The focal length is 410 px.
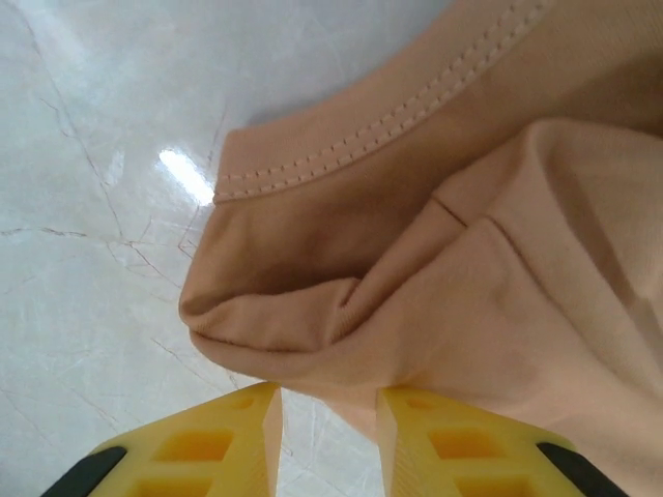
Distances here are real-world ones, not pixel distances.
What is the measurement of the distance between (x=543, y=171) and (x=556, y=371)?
4.3cm

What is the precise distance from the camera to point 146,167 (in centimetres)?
9.6

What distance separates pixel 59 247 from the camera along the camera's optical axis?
0.358 ft

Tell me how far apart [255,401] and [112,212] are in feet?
0.20

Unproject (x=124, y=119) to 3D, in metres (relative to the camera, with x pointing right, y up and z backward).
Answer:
(-0.046, 0.030, -0.092)

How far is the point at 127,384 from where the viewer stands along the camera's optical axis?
131 millimetres

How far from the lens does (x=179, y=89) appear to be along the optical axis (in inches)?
3.45

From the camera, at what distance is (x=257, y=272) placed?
0.320 feet

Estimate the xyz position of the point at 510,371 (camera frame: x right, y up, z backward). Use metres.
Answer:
(0.039, -0.026, -0.086)

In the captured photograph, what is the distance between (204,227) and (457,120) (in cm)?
6.4

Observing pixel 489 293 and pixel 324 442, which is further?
pixel 324 442

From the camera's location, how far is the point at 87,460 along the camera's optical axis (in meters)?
0.06

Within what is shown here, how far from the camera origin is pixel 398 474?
7.1 cm

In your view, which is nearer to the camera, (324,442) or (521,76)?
(521,76)

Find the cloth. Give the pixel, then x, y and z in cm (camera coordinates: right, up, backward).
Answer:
[311, 321], at (-0.3, -1.6, -8.9)

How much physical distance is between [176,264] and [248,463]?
0.06m

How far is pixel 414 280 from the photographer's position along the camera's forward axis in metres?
0.08
